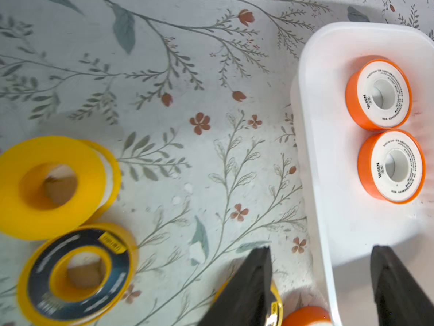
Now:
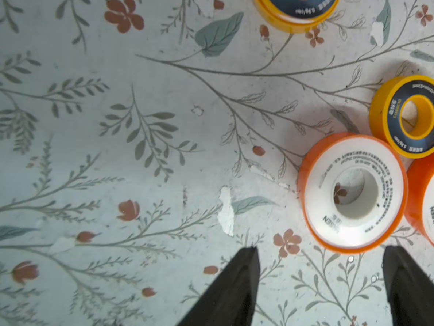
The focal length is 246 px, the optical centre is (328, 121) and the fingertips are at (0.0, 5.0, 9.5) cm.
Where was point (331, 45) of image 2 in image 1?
[150, 291]
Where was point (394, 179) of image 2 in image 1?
out of view
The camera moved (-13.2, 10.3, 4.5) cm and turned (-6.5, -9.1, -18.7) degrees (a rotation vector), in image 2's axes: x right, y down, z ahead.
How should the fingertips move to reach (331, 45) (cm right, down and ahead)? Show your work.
In image 1: (150, 291)
Lens distortion: small
Without the rotation = (150, 291) rotated by (6.5, 9.1, 18.7) degrees = (178, 190)
Shift in x = 178 − 331 = -153 px
Pixels from centre = 178 − 328 = -150 px
Depth = (focal length × move right − pixels from centre × move ahead) ÷ shift = (246 × (-13.2) − (-150) × 4.5) ÷ (-153) = (-3247.2 − (-675)) ÷ (-153) = -2572.2 ÷ (-153) = 16.8 cm
Right of the camera ≈ 0.2 cm
Down from the camera ≈ -4.9 cm
From the fingertips = (right, down, depth) − fingertips = (0.2, -4.9, 16.8) − (0.0, 5.0, 9.5) = (0.2, -9.9, 7.3) cm
Between the fingers? no
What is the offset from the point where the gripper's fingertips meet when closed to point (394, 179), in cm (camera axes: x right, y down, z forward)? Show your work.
In image 1: out of view, so can't triangulate
Estimated depth ≈ 16.5 cm
Right of the camera ≈ 4.5 cm
Down from the camera ≈ 3.7 cm
From the fingertips = (right, down, depth) − fingertips = (4.5, 3.7, 16.5) − (0.0, 5.0, 9.5) = (4.5, -1.3, 7.0) cm
Between the fingers? no
